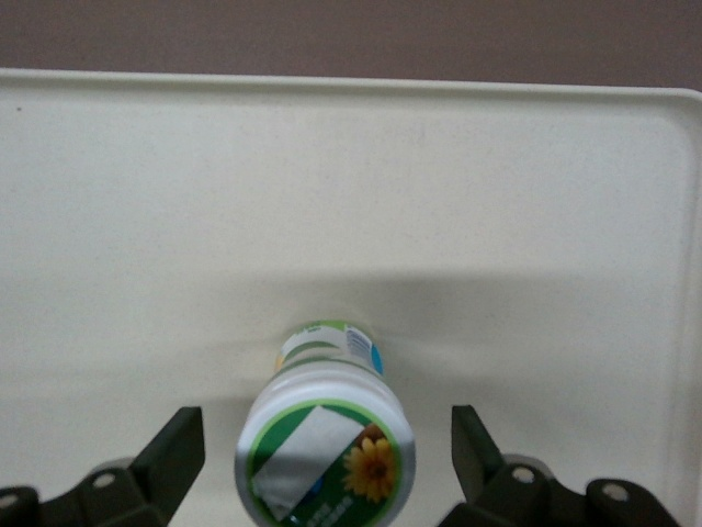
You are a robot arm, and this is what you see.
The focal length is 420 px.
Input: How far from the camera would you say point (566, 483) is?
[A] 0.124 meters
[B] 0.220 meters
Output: B
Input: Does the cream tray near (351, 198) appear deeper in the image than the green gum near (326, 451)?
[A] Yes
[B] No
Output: A
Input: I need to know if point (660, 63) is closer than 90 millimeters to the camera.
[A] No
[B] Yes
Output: A
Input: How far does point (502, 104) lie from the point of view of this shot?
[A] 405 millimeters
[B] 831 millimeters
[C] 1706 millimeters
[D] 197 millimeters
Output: D
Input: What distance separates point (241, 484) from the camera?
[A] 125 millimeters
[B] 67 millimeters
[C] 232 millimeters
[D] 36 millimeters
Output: A
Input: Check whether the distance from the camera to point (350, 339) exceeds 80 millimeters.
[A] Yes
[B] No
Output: A
